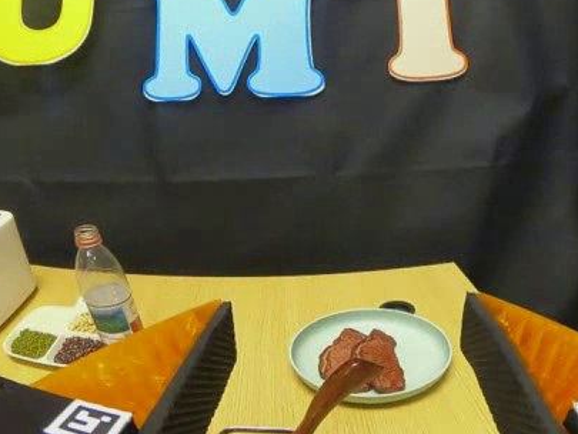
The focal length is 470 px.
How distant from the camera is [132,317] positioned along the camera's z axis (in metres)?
0.54

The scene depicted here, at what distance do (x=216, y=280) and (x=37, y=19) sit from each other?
684 mm

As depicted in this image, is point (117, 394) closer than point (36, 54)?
Yes

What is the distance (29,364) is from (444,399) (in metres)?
0.53

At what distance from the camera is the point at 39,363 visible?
0.54 meters

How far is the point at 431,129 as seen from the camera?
2.769 ft

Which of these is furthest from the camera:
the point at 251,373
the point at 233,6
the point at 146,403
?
the point at 233,6

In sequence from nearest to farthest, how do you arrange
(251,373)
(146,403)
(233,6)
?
(146,403) → (251,373) → (233,6)

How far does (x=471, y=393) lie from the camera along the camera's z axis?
1.529 ft

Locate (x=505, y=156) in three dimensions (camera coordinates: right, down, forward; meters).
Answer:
(0.432, -0.123, 0.849)

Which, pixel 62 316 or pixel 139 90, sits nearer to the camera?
pixel 62 316

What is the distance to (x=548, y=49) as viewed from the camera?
772 millimetres

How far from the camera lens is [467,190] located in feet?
2.87

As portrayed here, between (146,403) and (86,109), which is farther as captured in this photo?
(86,109)

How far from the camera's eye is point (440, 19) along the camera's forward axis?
30.78 inches

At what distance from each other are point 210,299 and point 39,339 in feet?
0.96

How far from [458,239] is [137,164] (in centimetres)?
66.0

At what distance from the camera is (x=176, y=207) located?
89.8 centimetres

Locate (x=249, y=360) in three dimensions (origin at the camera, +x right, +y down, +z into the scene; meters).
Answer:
(-0.056, 0.220, 0.592)

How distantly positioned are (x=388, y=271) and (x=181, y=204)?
415 mm

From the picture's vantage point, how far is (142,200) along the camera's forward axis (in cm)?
89.4

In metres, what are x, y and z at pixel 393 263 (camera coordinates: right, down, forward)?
(0.206, 0.112, 0.921)

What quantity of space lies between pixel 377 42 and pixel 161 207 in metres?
0.56
